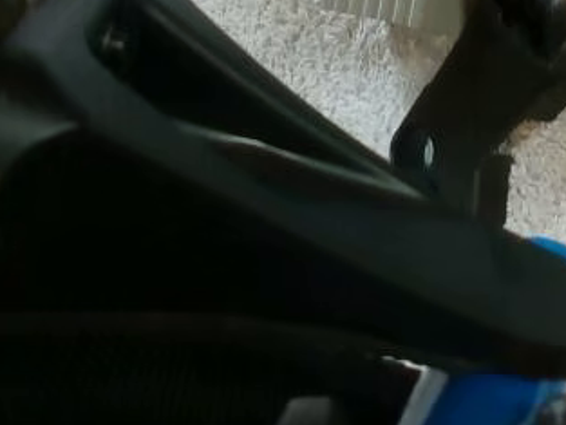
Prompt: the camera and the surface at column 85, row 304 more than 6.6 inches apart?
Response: No.

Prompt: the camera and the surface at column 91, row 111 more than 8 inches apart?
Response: No.

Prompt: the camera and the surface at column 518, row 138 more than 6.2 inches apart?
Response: Yes.

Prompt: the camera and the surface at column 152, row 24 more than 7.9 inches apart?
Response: No.

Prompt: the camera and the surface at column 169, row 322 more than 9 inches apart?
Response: No.

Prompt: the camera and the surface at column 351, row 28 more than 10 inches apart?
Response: Yes.

